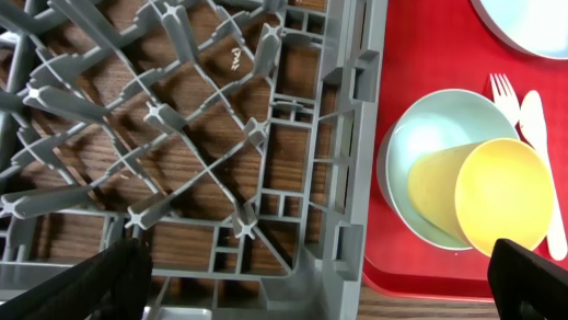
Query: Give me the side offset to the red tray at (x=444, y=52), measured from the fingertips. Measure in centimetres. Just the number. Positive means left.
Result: -11.4
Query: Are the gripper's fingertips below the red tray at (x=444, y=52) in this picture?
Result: yes
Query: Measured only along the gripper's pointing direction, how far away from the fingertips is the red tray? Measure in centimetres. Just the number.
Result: 25.1
